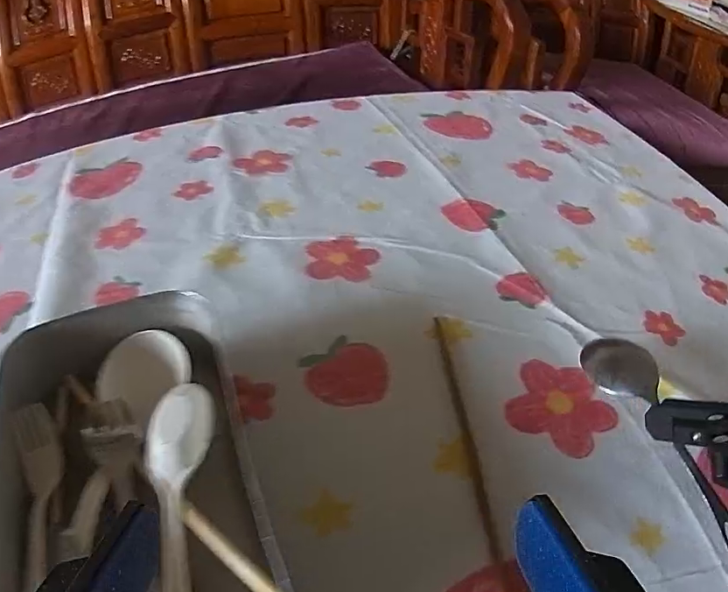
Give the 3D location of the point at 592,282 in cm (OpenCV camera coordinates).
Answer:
(17.3, -1.4, 38.3)

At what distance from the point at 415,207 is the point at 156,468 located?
0.997 ft

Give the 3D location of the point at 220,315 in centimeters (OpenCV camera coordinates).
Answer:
(-9.3, 1.2, 34.2)

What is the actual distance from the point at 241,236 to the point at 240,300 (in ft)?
0.248

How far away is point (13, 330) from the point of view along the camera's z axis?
329mm

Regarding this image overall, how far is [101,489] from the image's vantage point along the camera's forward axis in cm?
21.8

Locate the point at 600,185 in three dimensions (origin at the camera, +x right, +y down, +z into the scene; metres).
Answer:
(0.240, -0.117, 0.504)

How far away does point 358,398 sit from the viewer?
29.5cm

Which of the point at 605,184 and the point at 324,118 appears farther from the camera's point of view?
the point at 324,118

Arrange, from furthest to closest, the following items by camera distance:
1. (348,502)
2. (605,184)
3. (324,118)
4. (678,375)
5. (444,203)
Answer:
(324,118) → (605,184) → (444,203) → (678,375) → (348,502)

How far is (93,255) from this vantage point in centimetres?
39.3

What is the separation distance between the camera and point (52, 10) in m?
0.940

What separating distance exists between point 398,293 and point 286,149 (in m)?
0.244

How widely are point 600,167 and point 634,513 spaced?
1.332ft

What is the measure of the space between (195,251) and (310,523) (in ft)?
0.772

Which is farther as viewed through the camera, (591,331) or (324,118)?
(324,118)

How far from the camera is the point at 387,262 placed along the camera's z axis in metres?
0.388

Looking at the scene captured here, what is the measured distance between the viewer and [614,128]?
0.634m

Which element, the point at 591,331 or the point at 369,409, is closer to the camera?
the point at 369,409

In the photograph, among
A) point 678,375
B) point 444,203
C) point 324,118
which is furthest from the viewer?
point 324,118

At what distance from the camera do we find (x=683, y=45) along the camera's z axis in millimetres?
1207

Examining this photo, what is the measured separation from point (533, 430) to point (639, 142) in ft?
1.640

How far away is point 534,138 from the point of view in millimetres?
575
